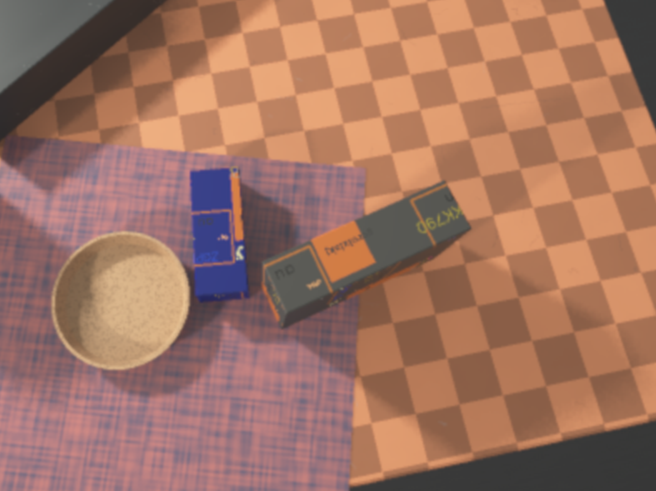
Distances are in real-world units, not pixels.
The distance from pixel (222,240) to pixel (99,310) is 94 millimetres.
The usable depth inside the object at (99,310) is 13 millimetres.
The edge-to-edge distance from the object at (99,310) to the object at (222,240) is 5 millimetres.
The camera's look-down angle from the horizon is 76°.
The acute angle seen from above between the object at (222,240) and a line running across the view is 84°.
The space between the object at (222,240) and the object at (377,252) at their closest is 9 millimetres.
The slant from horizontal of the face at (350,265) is 0°.
